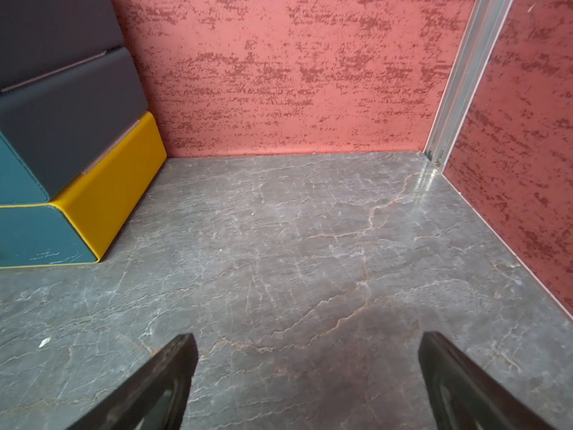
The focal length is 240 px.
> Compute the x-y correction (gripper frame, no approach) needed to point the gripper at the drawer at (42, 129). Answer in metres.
0.209 m to the left, then 0.057 m up
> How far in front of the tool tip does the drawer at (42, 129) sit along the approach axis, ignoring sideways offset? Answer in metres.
approx. 0.132 m
